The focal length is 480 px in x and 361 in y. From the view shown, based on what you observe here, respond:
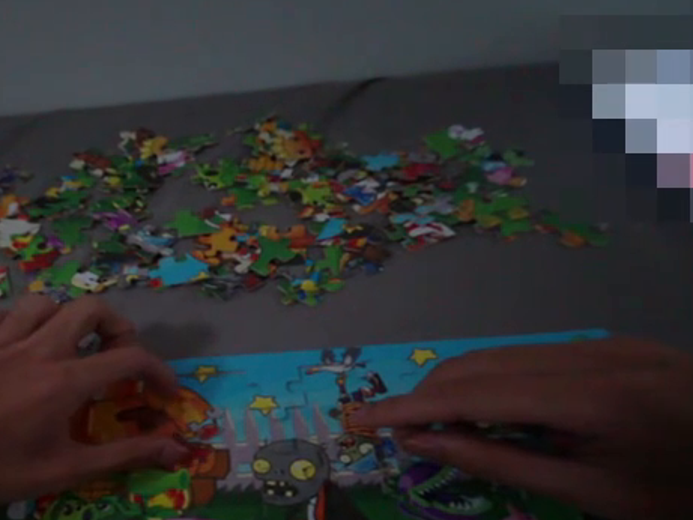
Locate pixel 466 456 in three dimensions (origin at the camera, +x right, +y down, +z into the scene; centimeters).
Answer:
(4.2, 8.8, 16.8)

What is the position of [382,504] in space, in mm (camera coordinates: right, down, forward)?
(20, 135, 193)

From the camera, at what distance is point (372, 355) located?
0.833 ft

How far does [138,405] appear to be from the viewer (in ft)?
0.690

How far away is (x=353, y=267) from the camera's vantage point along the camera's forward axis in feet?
0.981

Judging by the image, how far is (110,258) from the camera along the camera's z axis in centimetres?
28.0

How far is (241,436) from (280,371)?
0.160 ft

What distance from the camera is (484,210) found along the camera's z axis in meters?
0.337

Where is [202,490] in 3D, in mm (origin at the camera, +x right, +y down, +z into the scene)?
(-57, 132, 182)

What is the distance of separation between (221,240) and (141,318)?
8.3 centimetres

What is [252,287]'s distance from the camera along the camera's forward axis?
0.915 feet

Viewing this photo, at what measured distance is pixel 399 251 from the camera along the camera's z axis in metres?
0.313

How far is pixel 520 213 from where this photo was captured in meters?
0.341

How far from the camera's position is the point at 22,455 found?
5.26 inches
